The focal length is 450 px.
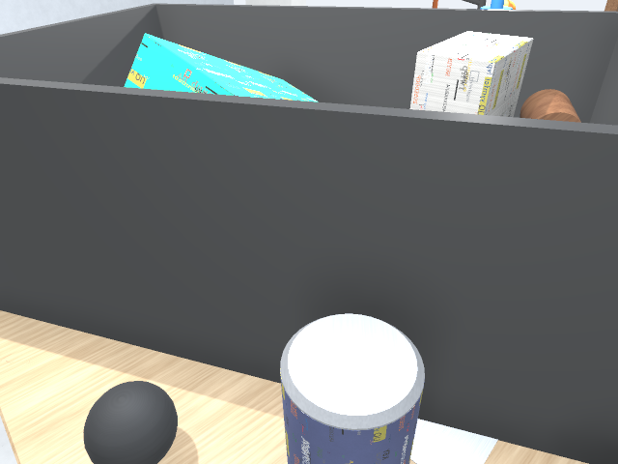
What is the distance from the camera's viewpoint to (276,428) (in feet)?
1.048

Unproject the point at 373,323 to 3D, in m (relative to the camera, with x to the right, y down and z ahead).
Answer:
(0.036, 0.051, 0.251)

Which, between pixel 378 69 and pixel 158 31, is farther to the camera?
pixel 158 31

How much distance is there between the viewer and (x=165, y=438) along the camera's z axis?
27.9 cm

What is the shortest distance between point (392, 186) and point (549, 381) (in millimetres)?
155

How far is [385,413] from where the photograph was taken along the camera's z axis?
20.4 cm

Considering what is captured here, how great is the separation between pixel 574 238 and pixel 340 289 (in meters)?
0.130

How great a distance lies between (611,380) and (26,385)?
41.0 cm

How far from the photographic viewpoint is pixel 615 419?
267 millimetres

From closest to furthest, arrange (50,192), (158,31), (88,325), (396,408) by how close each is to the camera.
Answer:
(396,408), (50,192), (88,325), (158,31)

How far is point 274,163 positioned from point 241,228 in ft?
0.175

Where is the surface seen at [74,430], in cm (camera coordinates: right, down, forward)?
(-16.8, 14.2, 32.1)

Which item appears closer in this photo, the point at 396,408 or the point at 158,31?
the point at 396,408

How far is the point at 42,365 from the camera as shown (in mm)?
372

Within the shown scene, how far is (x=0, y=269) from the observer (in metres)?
0.391

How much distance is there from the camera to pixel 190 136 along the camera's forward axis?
10.07 inches

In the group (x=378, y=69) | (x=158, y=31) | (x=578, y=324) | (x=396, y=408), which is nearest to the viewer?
(x=396, y=408)

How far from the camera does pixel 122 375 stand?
0.362m

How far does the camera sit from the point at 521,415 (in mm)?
290

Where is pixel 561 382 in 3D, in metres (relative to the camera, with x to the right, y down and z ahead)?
(0.149, 0.089, 0.266)

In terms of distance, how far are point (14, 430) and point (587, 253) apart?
38.6 centimetres

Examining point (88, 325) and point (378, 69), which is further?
point (378, 69)

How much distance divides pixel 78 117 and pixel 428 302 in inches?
9.40
